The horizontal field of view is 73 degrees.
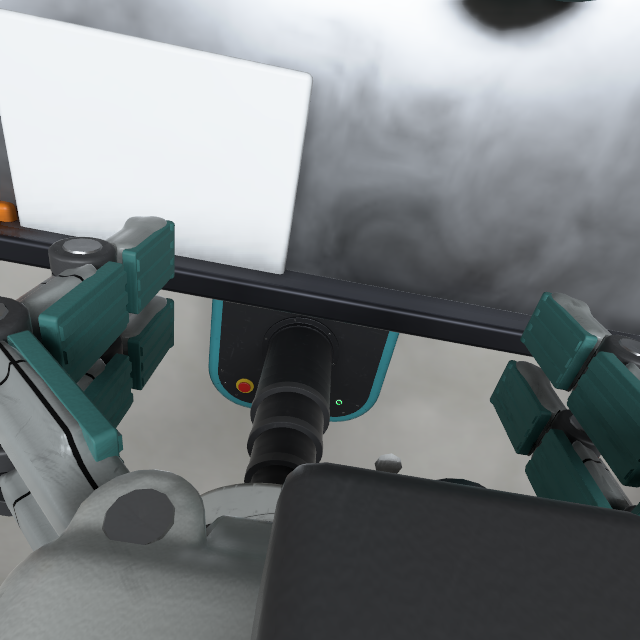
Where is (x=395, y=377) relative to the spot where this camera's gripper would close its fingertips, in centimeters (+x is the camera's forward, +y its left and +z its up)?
(121.9, -23.1, -18.4)

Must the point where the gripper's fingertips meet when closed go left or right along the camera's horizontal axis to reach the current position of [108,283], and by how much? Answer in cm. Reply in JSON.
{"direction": "left", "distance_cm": 5.9}

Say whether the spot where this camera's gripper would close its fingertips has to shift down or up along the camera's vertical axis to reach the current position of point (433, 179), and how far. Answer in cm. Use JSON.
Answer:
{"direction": "up", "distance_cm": 6.9}

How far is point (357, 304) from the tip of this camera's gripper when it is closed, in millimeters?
72

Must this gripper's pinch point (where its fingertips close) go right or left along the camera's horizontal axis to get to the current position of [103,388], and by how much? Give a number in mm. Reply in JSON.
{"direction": "left", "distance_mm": 64}

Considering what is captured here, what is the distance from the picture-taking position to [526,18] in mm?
177

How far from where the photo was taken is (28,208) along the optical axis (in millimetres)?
218

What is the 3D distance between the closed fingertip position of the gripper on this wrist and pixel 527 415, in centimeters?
6.6

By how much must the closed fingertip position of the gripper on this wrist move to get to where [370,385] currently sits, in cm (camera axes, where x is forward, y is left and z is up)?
(98.7, -12.4, -17.4)

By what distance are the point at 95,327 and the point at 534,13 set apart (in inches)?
8.04

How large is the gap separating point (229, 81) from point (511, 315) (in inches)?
7.26

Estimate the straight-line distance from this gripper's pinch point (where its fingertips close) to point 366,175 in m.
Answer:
0.10

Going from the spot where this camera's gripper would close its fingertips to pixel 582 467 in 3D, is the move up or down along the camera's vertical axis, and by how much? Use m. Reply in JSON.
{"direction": "down", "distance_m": 0.039}

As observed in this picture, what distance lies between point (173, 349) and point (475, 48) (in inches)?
51.34

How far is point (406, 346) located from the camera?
1307 mm

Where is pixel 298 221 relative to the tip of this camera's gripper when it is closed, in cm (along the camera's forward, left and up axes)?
(7.5, 2.1, 5.1)

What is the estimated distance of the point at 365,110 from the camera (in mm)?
197

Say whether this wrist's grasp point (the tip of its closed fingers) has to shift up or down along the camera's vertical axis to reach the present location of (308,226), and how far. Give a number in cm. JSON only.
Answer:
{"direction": "up", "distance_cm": 4.9}

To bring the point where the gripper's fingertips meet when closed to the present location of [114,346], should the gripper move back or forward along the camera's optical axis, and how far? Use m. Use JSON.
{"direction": "back", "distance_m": 0.030}

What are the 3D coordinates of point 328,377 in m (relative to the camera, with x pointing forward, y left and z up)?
(0.951, -0.019, -0.128)
